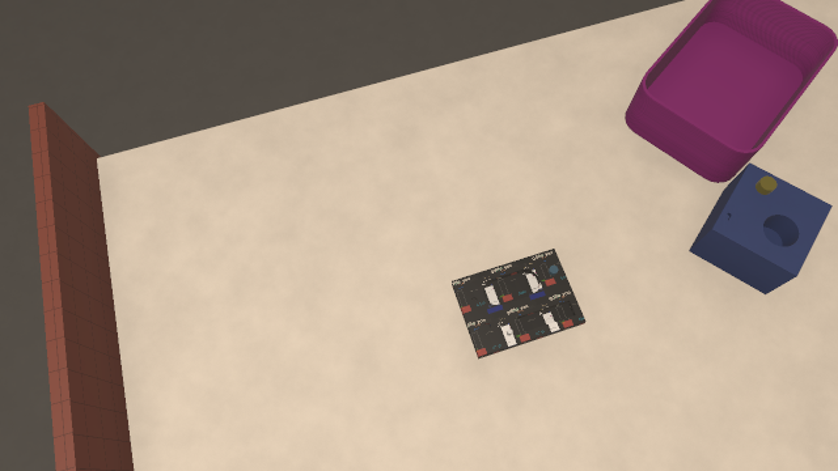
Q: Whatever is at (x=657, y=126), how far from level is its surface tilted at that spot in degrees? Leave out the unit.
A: 90
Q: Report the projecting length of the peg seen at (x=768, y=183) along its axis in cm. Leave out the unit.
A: 1.2
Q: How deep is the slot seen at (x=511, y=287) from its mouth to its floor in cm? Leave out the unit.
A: 1.1
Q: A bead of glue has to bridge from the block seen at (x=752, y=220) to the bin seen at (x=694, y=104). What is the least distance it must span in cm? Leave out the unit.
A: 1.1
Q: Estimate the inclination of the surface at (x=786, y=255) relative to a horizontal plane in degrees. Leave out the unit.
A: 0
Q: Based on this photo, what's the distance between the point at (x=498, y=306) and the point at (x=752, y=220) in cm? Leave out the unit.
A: 33.1
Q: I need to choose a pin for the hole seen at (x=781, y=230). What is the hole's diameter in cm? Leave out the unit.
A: 4.3
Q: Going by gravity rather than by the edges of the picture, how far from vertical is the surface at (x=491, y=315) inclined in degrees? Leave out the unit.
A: 89
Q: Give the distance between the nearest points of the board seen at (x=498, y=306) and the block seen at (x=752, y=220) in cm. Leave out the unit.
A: 17.3
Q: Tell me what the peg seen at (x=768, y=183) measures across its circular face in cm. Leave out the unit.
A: 2.0
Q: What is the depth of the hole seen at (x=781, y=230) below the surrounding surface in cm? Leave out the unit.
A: 4.0
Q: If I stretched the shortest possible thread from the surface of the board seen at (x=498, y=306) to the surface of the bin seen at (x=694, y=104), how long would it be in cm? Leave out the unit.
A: 22.6
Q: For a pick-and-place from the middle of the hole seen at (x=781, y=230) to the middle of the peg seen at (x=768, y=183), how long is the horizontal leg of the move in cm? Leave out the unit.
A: 5.9
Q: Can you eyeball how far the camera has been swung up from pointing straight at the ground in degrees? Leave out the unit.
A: 22
